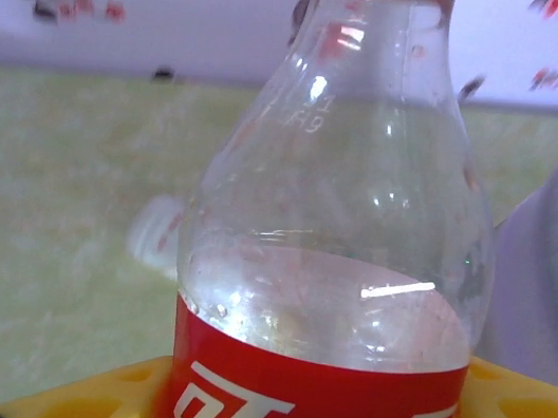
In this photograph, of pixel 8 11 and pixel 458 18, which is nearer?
pixel 8 11

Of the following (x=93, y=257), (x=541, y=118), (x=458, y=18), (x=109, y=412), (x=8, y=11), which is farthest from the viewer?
(x=541, y=118)

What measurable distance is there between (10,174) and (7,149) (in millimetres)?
33

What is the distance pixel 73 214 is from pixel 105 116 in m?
0.136

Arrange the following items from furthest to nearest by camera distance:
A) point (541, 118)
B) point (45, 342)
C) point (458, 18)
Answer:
point (541, 118), point (458, 18), point (45, 342)

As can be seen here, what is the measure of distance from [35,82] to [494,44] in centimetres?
62.4

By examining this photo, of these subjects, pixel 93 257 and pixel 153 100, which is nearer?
pixel 93 257

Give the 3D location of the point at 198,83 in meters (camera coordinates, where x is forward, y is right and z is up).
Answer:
(0.568, -0.108, 0.168)

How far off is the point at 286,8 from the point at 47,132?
316 mm

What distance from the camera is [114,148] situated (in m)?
0.487

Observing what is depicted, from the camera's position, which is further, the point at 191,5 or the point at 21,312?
the point at 191,5

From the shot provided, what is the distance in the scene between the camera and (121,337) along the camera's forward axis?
0.384 meters

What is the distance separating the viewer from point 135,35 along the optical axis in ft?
1.693

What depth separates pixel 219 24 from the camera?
0.520 meters

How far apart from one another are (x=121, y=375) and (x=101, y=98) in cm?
50.5

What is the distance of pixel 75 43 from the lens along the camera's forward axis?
0.515 m

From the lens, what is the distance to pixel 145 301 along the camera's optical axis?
0.406 meters

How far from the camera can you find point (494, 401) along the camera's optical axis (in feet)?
0.217

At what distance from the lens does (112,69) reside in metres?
0.551

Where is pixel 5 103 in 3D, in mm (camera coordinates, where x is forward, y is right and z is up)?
(484, -309, 119)

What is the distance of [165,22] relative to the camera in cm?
50.8

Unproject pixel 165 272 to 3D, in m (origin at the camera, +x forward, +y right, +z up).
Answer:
(0.424, -0.114, -0.065)

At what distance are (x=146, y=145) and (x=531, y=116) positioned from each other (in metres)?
0.642
